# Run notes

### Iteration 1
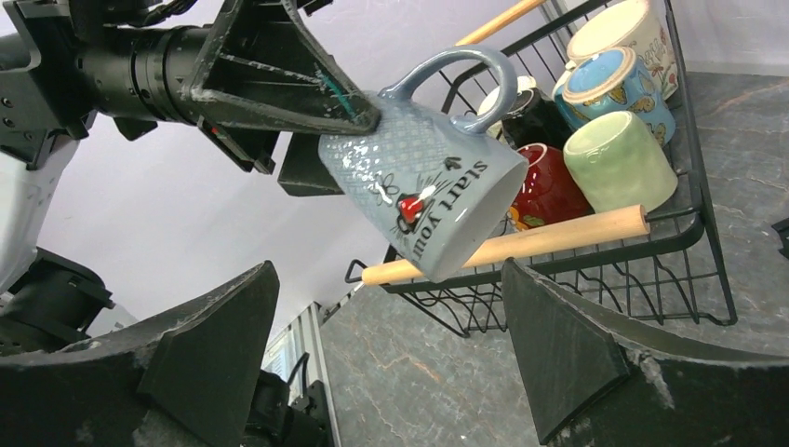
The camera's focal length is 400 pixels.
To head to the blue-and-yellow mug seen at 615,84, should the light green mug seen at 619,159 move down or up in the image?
up
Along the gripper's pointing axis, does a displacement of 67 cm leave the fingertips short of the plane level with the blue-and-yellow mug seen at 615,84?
no
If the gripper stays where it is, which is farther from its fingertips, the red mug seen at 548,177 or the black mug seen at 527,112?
the black mug

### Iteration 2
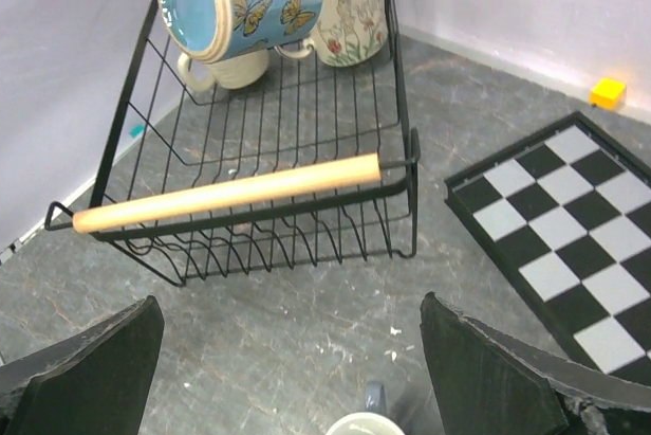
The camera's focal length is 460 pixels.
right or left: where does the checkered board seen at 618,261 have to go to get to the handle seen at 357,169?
left
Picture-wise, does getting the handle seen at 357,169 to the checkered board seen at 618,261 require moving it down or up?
down
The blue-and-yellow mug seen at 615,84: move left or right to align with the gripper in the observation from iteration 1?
left
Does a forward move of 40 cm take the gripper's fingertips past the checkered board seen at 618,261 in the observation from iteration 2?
yes
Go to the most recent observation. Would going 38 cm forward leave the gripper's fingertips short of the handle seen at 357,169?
no
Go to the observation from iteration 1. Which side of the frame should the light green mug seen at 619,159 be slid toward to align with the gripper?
left
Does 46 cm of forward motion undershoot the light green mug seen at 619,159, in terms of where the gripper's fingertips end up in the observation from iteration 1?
no
